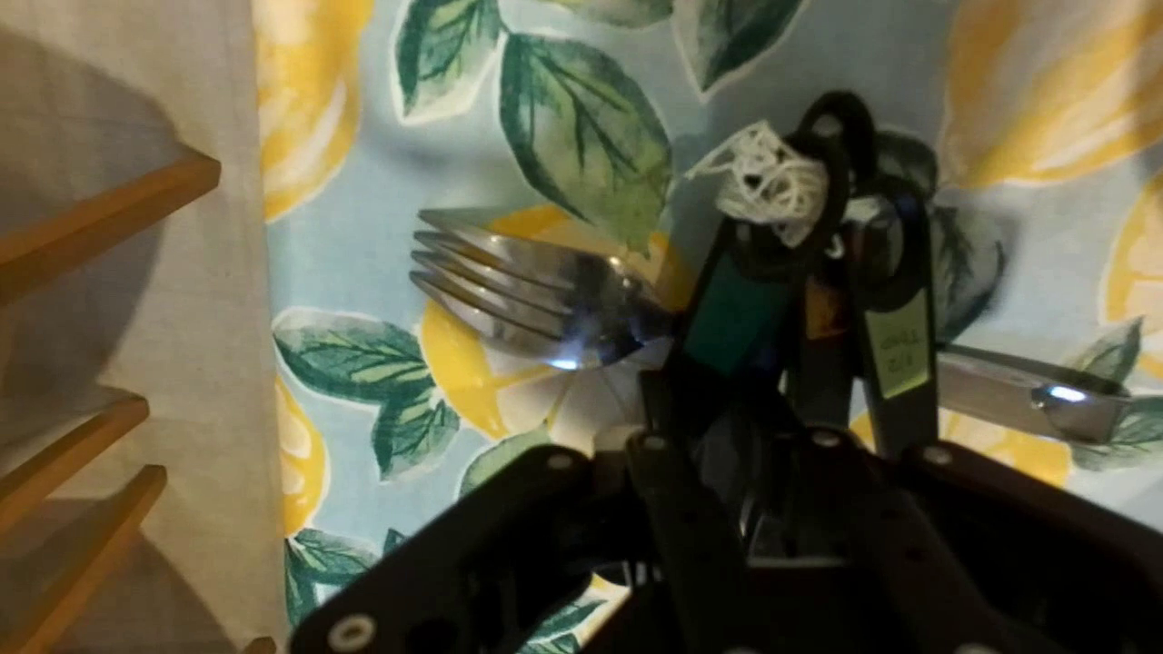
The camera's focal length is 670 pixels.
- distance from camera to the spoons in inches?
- 5.9 in
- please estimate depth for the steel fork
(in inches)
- 6.4 in
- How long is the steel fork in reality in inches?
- 2.6 in
